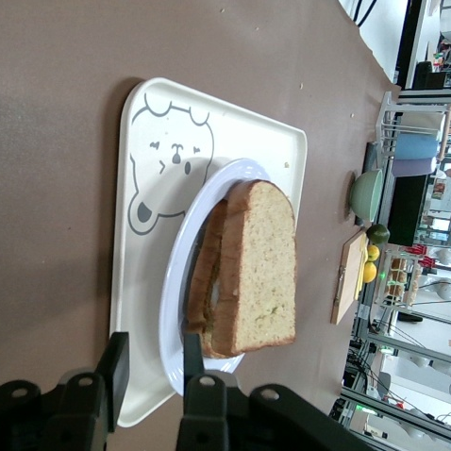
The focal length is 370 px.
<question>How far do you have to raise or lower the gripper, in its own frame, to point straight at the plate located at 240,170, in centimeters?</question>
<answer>9.9 cm up</answer>
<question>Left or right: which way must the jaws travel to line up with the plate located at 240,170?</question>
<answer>Right</answer>
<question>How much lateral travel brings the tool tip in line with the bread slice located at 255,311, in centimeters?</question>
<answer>7.1 cm to the right</answer>
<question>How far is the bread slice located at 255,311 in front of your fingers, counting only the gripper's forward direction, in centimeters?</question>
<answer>Roughly 13.0 cm</answer>
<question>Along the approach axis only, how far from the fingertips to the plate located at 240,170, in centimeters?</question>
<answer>Roughly 15.8 cm</answer>
